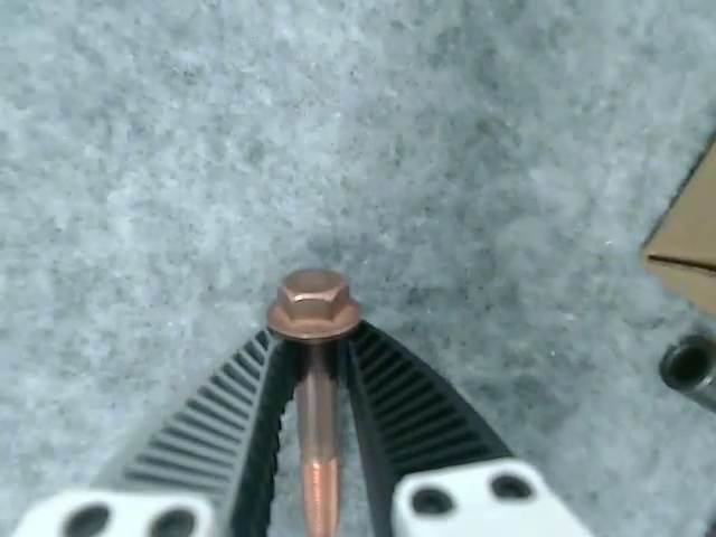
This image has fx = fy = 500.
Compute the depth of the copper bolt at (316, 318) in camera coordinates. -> Somewhere near 11.6 cm.
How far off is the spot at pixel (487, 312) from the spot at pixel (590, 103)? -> My estimate is 6.6 cm.
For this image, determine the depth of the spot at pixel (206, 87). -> Close to 13.1 cm.
